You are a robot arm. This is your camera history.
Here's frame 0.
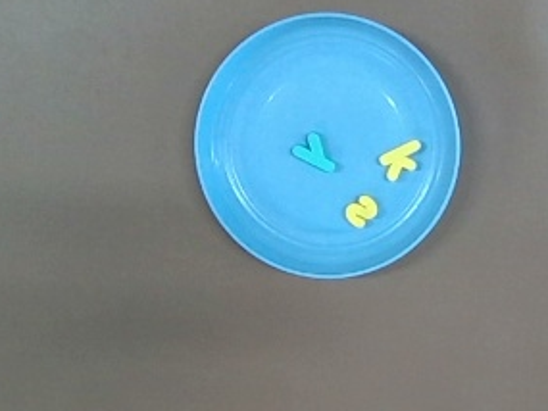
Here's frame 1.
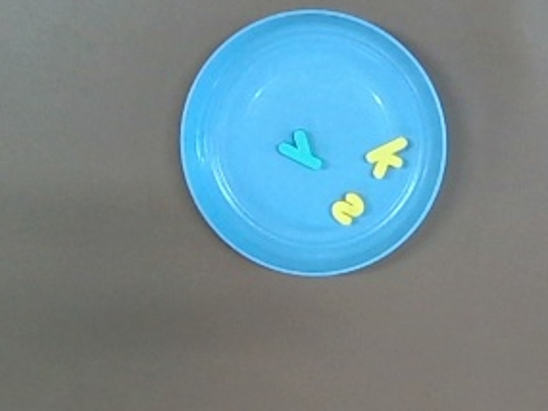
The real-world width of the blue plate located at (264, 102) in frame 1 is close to 19.8 cm.
